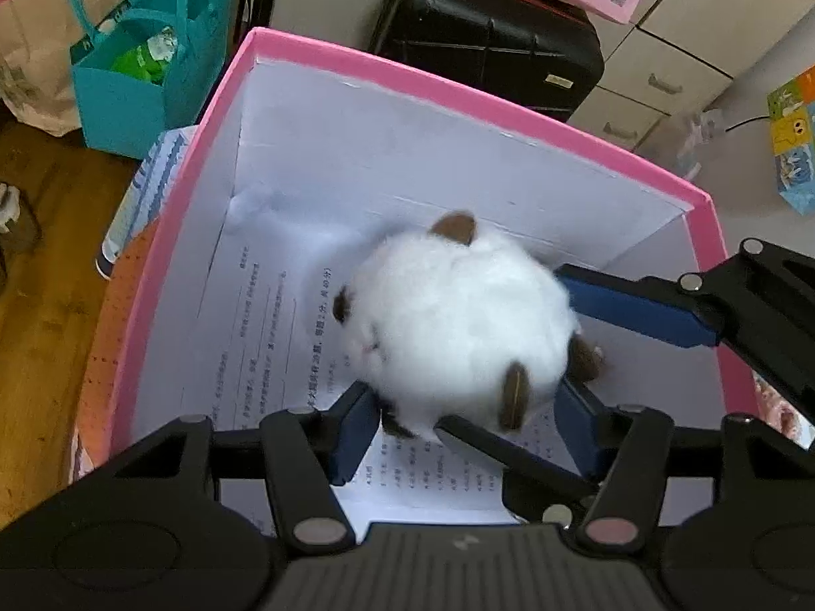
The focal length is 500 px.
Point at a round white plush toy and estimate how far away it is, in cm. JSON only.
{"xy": [457, 327], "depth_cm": 12.6}
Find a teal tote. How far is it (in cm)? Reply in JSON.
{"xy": [144, 53], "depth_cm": 62.5}
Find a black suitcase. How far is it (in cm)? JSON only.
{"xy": [491, 33], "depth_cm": 66.3}
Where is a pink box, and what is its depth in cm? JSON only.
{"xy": [384, 67], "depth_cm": 15.5}
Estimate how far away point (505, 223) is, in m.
0.220
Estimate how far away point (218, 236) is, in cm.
19.8
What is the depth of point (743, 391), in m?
0.170
